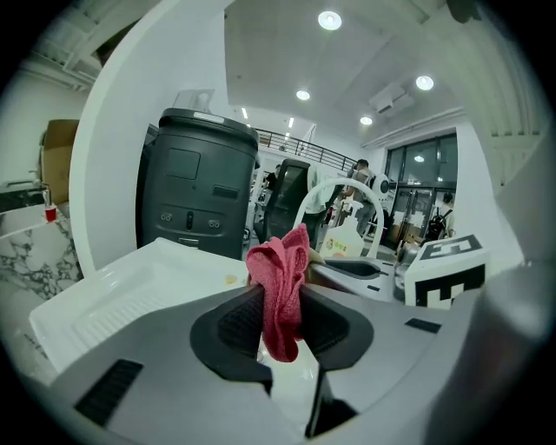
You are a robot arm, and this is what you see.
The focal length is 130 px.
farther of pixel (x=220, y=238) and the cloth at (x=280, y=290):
Pixel (x=220, y=238).
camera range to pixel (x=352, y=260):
17.4 cm.
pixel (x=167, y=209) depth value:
49.8 cm.
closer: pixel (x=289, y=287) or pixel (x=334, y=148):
Pixel (x=289, y=287).
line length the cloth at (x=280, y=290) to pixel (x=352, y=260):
13.1 cm.
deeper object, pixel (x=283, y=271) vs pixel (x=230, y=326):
Pixel (x=283, y=271).
